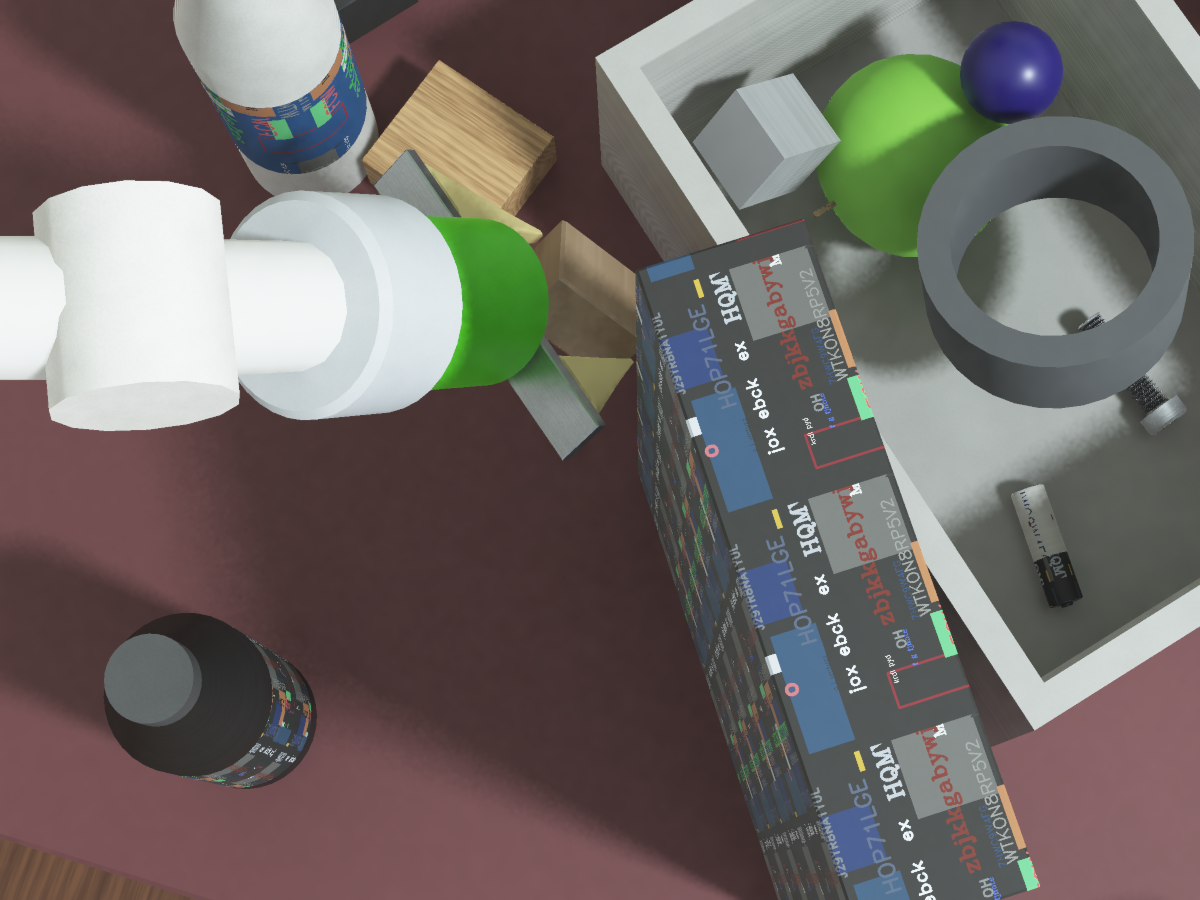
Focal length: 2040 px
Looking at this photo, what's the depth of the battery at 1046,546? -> 0.844 m
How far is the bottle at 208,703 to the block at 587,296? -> 0.203 m
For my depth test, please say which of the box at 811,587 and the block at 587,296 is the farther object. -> the block
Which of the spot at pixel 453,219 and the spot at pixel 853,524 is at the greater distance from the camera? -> the spot at pixel 453,219
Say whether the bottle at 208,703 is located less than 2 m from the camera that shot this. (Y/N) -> Y
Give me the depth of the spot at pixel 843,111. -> 0.828 m
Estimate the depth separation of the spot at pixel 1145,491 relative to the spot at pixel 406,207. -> 0.203 m
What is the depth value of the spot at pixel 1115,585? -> 0.854 m
